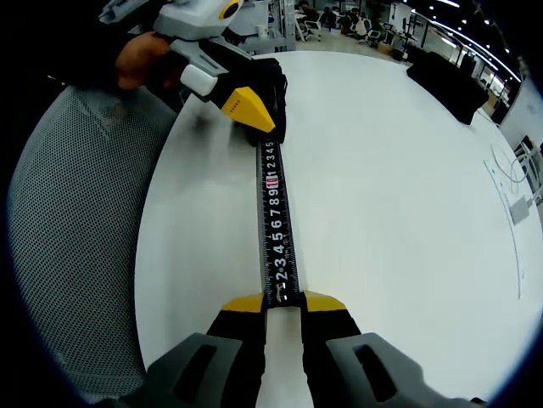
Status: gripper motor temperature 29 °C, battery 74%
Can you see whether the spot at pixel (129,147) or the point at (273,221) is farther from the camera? spot at pixel (129,147)
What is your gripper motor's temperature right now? 29 °C
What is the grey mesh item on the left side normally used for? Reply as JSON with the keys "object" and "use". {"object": "chair", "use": "sitting"}
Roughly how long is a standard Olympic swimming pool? 50 metres
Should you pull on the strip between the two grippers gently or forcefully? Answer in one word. Gently
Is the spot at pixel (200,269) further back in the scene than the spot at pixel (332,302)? yep
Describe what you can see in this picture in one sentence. A black measuring tape with white numbers is stretched over a white table between two grippers with yellow parts, with a grey mesh chair on the left and an office in the background.
